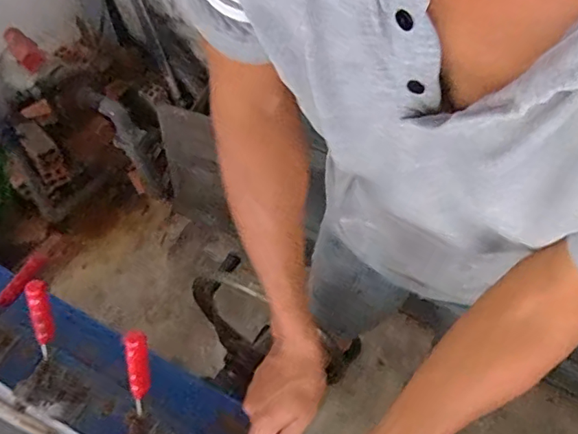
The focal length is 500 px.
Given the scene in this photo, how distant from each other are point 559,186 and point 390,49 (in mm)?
124

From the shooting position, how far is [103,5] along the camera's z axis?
173.3 cm

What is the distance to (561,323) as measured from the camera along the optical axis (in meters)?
0.360

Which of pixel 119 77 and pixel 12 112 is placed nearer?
pixel 12 112

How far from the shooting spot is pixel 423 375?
0.440 metres

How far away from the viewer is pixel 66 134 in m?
1.614

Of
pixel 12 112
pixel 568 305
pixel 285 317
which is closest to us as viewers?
pixel 568 305

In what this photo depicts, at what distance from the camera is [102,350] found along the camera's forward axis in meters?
0.649

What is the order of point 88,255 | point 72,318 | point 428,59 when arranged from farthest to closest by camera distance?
point 88,255, point 72,318, point 428,59

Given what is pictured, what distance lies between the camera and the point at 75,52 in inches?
65.10

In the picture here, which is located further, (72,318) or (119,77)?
(119,77)

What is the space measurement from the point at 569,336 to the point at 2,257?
1.641 metres

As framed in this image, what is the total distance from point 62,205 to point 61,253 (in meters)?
0.145

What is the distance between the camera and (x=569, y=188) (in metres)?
0.274

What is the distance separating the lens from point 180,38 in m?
1.750

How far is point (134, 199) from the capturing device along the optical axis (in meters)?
1.723

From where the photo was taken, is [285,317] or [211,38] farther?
[285,317]

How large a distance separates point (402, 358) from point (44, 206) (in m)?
1.110

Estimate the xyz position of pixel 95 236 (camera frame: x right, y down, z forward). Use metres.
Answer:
(-0.597, 0.066, 1.651)

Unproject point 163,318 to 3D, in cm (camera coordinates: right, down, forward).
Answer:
(-35.1, 29.2, 145.8)

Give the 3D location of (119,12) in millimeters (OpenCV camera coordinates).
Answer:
(-538, -655, 1753)

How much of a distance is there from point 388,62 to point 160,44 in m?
1.564

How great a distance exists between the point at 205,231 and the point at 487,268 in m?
1.111
